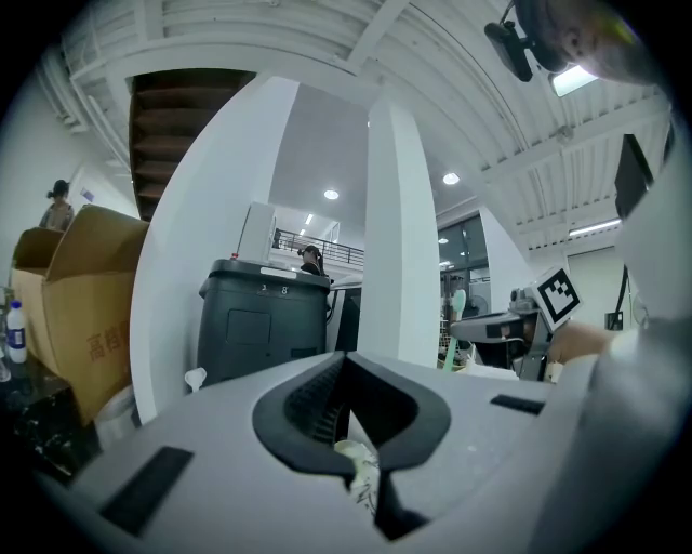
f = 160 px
[request] Tell me which of point (449, 149) and the black bin at (265, 315) is more distant from the lens.
[reply] point (449, 149)
[request] Point (420, 197) or point (334, 177), which one's closer?
[reply] point (420, 197)
[request] How far back from the lens is point (348, 211)? Roughly is fine.
[reply] 5.9m
[request] What's the distance to point (210, 350) from the camera position? Roughly is fine.
[reply] 0.5m
[request] Range to point (282, 171)? Roughly is fine.
[reply] 4.1m
